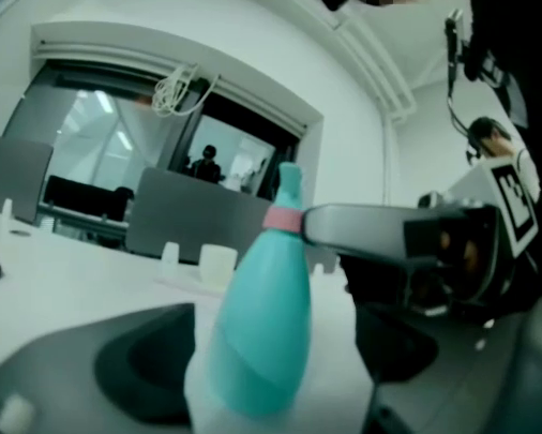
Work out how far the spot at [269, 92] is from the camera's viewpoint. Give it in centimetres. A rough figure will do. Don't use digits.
Eighty-seven centimetres
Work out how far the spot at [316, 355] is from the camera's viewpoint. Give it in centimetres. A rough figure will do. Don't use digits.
Fifteen centimetres
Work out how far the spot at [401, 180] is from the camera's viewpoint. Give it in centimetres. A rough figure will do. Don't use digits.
One hundred fifty-six centimetres
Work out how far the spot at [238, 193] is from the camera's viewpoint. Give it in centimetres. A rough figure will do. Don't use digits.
Fifty centimetres
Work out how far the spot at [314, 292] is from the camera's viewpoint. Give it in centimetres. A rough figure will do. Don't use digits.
Forty-one centimetres
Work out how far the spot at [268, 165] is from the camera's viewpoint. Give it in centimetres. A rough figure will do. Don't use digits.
One hundred thirty-five centimetres
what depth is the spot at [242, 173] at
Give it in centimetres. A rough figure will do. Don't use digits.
One hundred twenty-five centimetres
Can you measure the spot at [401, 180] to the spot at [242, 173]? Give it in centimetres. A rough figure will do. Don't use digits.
One hundred seventy-eight centimetres
